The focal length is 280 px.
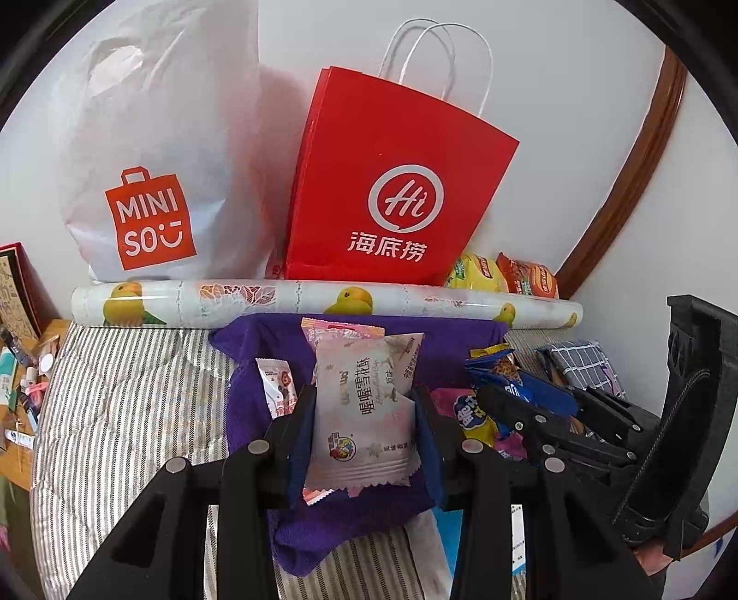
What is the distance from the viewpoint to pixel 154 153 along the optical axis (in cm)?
15.1

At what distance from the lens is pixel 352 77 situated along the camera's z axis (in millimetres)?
174

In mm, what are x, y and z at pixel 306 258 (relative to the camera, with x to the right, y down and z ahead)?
(-66, -72, 320)

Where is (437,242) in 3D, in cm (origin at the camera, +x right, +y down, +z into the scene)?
(9.2, -9.7, 33.4)

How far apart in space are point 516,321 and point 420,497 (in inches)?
12.87

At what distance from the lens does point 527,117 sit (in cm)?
30.7

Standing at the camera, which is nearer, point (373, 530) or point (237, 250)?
point (373, 530)

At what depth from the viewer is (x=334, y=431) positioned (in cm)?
9.7

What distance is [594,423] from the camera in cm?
13.8

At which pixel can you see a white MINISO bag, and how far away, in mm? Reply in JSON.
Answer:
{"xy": [152, 162], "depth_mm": 157}

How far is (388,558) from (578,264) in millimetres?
755

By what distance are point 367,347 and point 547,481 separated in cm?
8.1

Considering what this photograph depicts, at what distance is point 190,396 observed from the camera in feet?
0.735

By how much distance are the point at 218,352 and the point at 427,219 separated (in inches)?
10.72

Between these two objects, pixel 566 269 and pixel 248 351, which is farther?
pixel 566 269

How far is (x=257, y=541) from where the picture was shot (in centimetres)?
4.4

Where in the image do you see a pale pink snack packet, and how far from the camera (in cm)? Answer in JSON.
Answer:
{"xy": [365, 416], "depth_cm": 9.9}

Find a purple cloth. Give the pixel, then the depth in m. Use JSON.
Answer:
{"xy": [258, 351], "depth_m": 0.243}

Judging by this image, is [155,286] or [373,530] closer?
[373,530]

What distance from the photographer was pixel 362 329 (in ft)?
0.903
